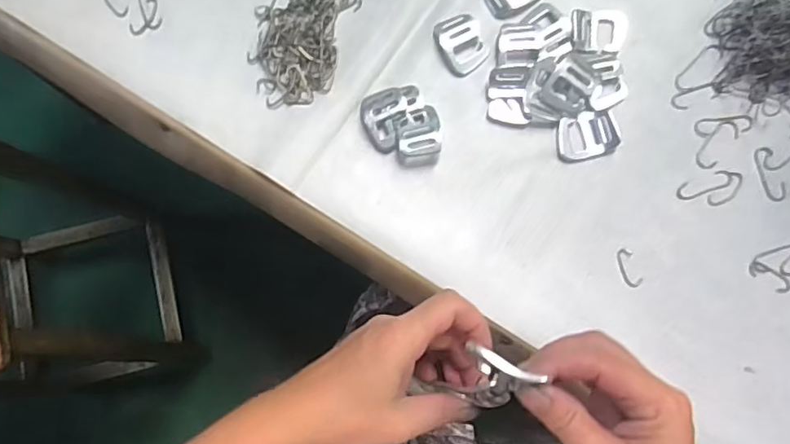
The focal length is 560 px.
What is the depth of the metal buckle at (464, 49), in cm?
44.2
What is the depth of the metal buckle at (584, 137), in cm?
43.0
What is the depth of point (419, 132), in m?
0.421
